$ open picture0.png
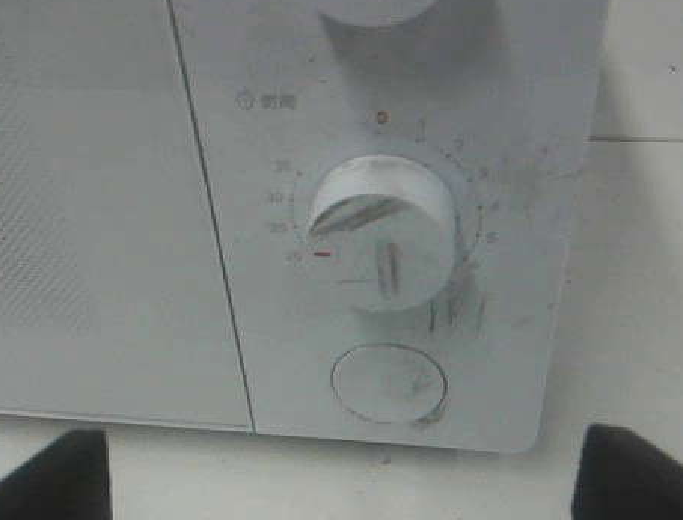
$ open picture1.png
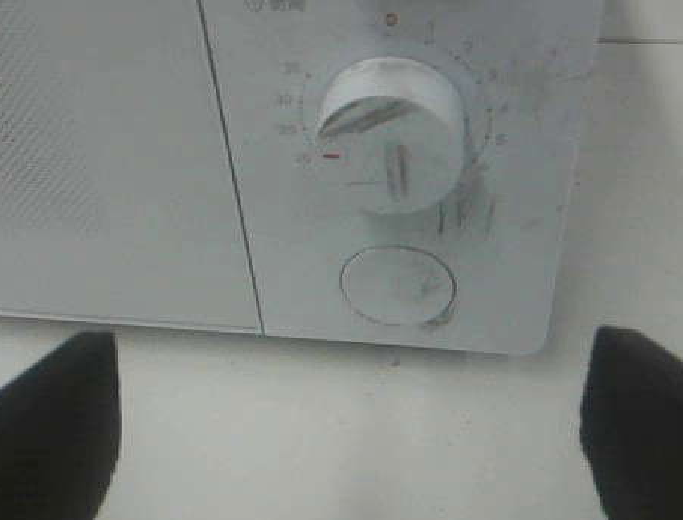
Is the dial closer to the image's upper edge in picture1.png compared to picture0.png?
yes
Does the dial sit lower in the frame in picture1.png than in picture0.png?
no
